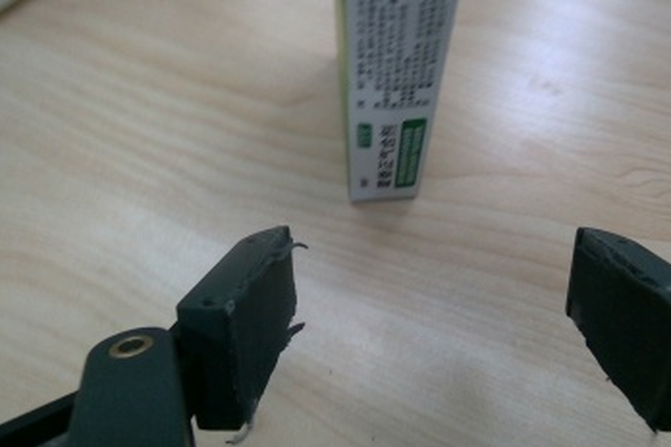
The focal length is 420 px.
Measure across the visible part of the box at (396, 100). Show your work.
Real span ≈ 2.7 cm
Endpoints: (344, 100), (436, 100)
Span in pixels = 436 − 344 = 92 px
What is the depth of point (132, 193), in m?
0.158
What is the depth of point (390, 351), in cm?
13.8
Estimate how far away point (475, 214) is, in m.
0.170
